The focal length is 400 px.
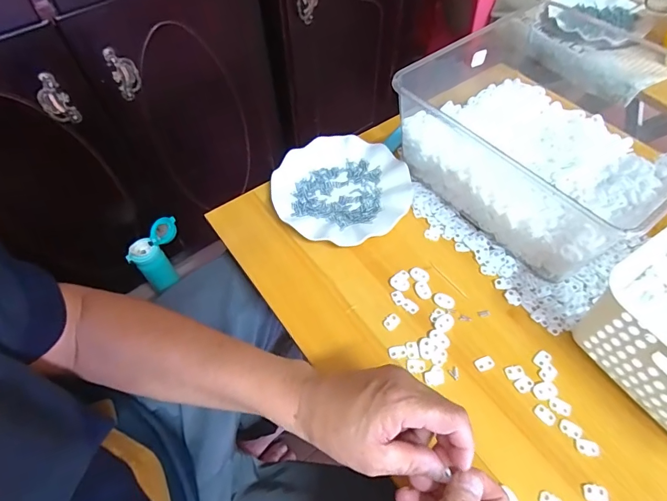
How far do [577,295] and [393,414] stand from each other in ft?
0.97

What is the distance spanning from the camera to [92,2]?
0.57 metres

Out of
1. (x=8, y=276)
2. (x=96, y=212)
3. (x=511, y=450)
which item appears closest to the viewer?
(x=8, y=276)

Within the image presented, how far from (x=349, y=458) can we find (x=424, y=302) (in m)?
0.21

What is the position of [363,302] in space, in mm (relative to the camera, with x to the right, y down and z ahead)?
(34, 60, 462)

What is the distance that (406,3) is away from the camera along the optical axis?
2.808 ft

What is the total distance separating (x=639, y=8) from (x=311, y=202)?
2.593ft

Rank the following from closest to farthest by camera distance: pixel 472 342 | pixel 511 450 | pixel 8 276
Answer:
pixel 8 276, pixel 511 450, pixel 472 342

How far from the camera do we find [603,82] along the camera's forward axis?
0.71 meters

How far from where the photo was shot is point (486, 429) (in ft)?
1.26

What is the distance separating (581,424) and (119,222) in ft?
3.12

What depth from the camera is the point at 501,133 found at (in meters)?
0.56

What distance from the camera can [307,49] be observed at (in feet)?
2.68

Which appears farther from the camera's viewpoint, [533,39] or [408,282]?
[533,39]

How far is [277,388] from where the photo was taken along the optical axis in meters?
0.32

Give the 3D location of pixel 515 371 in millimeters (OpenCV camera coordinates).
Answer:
(188, 125, 414)

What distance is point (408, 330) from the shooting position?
1.444 ft

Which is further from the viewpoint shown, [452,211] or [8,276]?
[452,211]

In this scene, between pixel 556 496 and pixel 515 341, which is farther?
pixel 515 341

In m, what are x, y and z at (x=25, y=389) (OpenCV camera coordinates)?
(-0.205, 0.092, 0.267)

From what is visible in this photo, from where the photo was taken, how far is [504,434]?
38.4 centimetres

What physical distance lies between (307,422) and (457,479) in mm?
120

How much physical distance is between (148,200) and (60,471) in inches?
30.03
